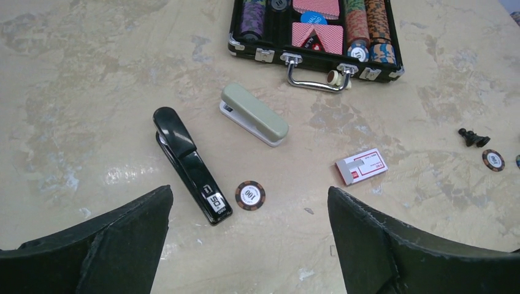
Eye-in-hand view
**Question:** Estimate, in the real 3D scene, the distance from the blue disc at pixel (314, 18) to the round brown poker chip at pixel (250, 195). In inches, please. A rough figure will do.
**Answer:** 13 in.

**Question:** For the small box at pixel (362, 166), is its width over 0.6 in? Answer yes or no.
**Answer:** Yes.

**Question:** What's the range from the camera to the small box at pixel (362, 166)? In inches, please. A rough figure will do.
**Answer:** 15 in.

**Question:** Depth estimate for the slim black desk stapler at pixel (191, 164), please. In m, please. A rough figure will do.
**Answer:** 0.30 m.

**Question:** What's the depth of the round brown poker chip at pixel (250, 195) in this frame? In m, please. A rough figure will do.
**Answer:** 0.35 m.

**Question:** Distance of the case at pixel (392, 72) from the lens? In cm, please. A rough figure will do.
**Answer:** 44 cm.

